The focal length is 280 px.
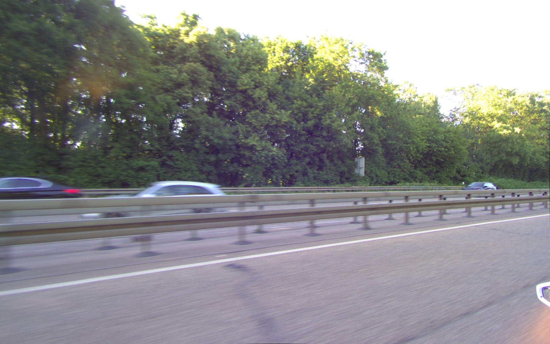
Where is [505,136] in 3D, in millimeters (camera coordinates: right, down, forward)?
(35464, -5623, 43819)

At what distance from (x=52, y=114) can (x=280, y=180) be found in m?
19.5

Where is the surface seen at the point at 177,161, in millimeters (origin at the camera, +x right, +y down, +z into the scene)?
(-7545, -888, 21400)

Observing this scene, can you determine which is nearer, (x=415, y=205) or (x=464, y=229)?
(x=464, y=229)

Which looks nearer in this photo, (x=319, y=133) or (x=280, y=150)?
(x=280, y=150)

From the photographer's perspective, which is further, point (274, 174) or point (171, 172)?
point (274, 174)

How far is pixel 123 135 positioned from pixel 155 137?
2.67 m

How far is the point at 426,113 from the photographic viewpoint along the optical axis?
1661 inches

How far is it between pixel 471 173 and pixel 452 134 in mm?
8237

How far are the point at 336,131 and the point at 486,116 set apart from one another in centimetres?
3705

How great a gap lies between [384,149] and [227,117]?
21.5 meters

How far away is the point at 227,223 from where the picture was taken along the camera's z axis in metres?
5.87

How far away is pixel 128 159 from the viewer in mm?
20181

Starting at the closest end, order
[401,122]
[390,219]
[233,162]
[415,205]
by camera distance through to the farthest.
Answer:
[415,205], [390,219], [233,162], [401,122]

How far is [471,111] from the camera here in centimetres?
5204

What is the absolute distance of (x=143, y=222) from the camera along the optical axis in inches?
199

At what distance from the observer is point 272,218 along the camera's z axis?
6405 mm

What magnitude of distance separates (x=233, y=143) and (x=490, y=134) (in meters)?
42.7

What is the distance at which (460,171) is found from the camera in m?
42.4

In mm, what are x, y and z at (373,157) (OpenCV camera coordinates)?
(11442, -1929, 33412)

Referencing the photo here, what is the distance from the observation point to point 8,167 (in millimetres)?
16773

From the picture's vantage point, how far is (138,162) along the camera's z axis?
64.2 ft

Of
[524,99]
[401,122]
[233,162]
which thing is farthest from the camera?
[524,99]
